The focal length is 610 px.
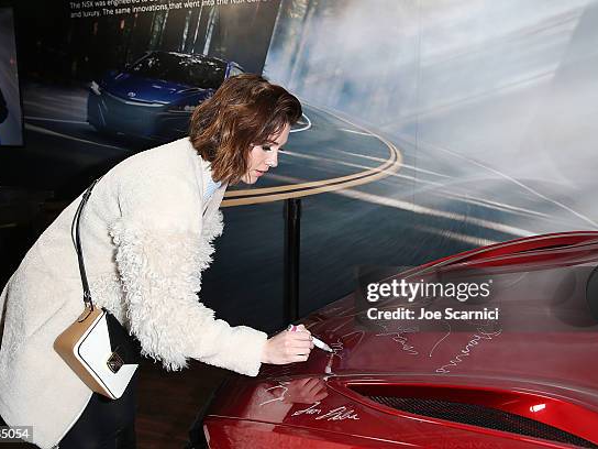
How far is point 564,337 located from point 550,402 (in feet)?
0.85

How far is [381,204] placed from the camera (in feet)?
10.7

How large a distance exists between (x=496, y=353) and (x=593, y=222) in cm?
200

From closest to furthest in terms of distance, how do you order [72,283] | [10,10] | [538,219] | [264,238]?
[72,283] → [538,219] → [264,238] → [10,10]

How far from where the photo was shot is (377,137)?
3273 mm

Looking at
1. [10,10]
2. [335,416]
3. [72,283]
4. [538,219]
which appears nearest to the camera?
[335,416]

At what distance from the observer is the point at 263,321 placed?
3.62m

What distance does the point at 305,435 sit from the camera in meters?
0.96

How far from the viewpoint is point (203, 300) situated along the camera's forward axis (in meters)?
3.78

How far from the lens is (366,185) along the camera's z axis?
332 centimetres

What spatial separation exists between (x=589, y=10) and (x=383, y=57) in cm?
97

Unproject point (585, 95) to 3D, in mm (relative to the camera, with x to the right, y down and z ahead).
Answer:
(1319, -595, 2825)

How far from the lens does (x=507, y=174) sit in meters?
3.00

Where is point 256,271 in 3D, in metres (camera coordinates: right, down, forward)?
(-0.25, 0.28, 3.62)

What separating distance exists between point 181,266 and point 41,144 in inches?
148

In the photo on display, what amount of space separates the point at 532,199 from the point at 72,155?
3009 mm

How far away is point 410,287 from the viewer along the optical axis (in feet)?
5.14

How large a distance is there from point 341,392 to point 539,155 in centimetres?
224

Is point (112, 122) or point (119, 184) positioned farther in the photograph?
point (112, 122)

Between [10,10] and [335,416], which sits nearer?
[335,416]

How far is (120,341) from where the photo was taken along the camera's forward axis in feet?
4.12

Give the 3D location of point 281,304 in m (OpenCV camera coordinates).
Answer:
(-0.10, 0.47, 3.59)

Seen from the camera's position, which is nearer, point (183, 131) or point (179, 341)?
point (179, 341)
